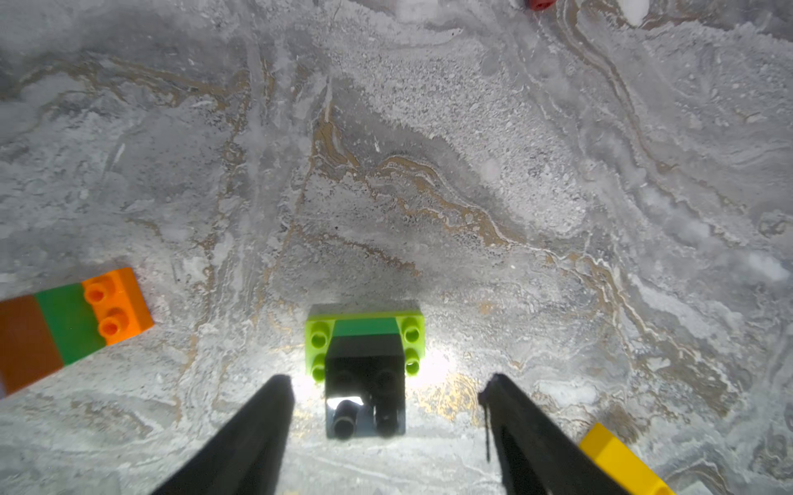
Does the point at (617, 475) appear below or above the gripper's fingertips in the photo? below
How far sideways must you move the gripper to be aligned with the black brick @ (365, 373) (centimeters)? left: 1.0 centimeters
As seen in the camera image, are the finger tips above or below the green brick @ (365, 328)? below
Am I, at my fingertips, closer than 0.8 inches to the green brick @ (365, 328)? no
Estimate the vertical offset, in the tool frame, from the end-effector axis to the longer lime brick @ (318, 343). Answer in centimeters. down: 2.1 centimeters
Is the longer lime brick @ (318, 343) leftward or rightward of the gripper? left
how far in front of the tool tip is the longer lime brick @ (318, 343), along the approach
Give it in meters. 0.039 meters
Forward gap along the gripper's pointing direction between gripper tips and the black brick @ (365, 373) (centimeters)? 1.4 centimeters
